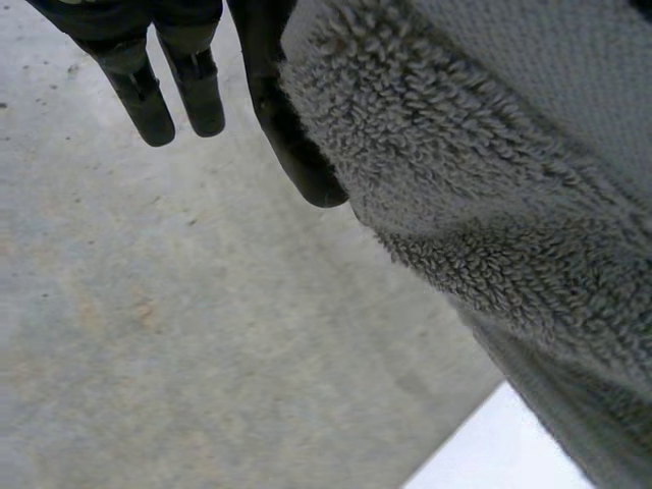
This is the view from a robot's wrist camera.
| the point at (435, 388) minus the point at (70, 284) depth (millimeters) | 144 |
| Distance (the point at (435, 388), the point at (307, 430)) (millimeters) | 225 |
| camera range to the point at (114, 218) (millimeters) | 547 |
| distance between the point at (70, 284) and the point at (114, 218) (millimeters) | 103 |
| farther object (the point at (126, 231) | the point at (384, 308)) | point at (384, 308) |
